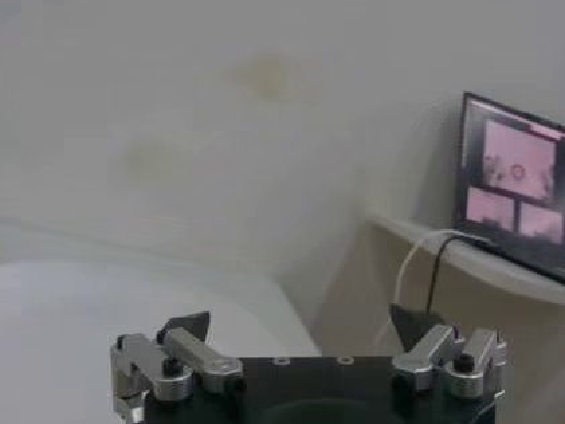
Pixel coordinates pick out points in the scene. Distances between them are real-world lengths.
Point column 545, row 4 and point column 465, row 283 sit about 52.5cm from each other.
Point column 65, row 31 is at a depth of 63.2cm.
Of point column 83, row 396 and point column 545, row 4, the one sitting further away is point column 545, row 4.
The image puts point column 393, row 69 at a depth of 75.2cm.
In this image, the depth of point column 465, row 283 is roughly 81.2cm.
